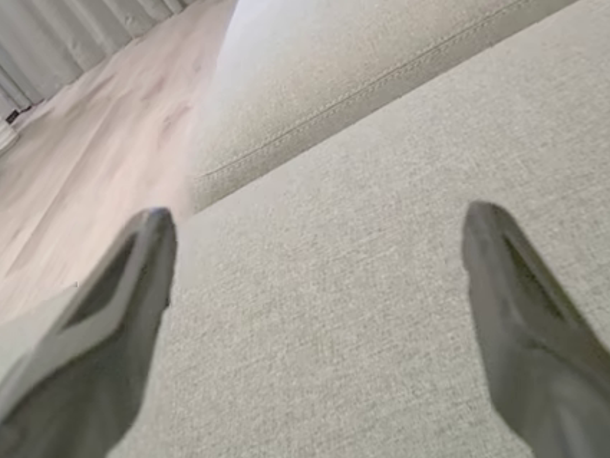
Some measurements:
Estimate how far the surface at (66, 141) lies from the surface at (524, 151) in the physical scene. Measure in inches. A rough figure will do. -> It's about 107 in.
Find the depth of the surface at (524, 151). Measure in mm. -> The camera is 315 mm from the surface at (524, 151).
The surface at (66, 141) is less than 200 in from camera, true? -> yes
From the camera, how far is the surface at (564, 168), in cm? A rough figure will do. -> Approximately 29 cm.
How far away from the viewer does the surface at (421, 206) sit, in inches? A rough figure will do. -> Approximately 13 in.
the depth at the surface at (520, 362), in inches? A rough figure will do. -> The depth is 3 in.
